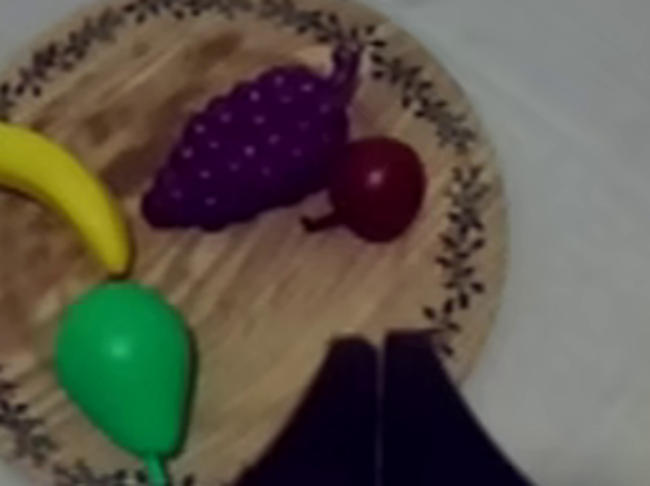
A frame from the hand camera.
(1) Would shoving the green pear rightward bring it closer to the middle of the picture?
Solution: Yes.
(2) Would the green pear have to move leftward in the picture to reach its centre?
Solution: No.
